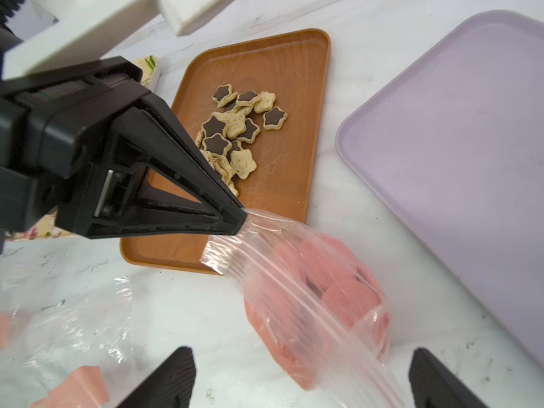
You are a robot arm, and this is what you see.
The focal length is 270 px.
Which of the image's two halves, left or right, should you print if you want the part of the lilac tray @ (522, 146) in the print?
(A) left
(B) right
B
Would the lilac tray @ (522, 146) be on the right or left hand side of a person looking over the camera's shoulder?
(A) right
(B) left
A
